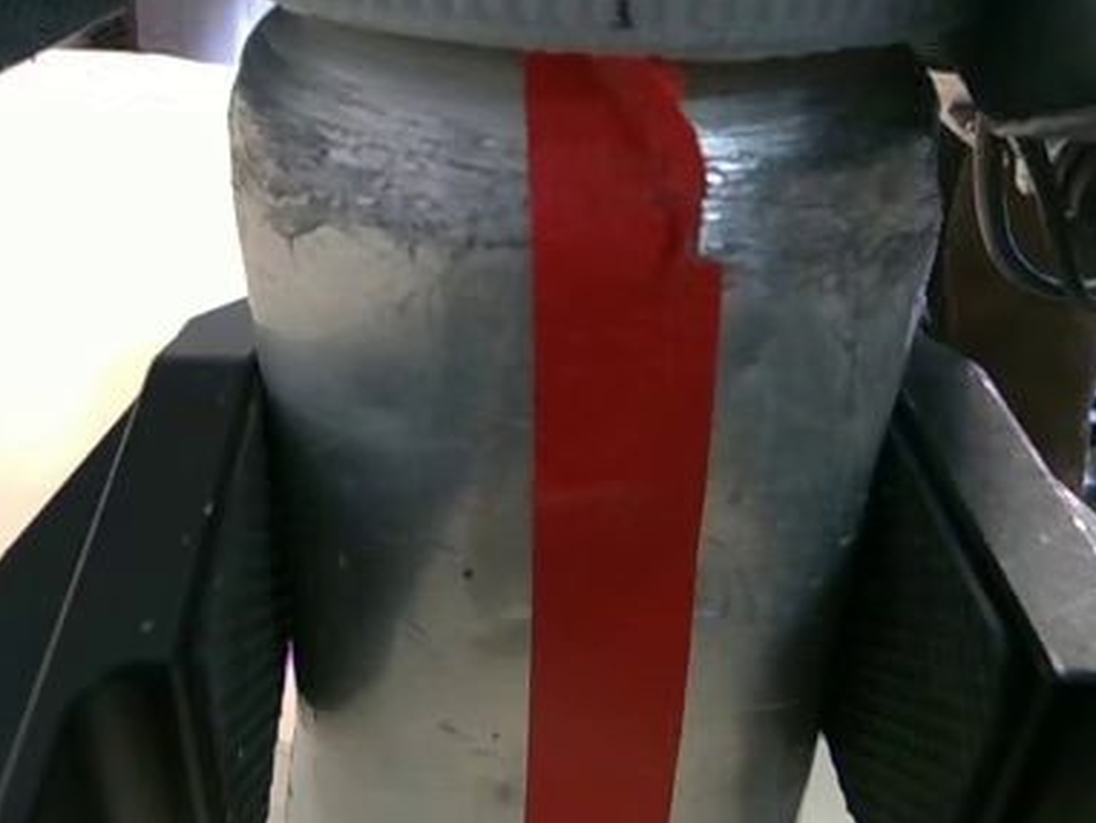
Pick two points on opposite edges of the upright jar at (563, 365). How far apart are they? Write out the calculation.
True size ≈ 3.9 cm
Endpoints: (260, 365), (901, 365)
Apparent size = 901 - 260 = 641 px
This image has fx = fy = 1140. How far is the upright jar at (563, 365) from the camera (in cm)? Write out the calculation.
Distance = focal length · true size / apparent size = 1140 · 3.9 / 641 = 6.9 cm
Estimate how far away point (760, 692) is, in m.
0.072
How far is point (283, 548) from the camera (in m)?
0.079
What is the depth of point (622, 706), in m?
0.069
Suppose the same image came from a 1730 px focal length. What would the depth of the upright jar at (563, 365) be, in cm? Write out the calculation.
Distance = focal length · true size / apparent size = 1730 · 3.9 / 641 = 10.5 cm
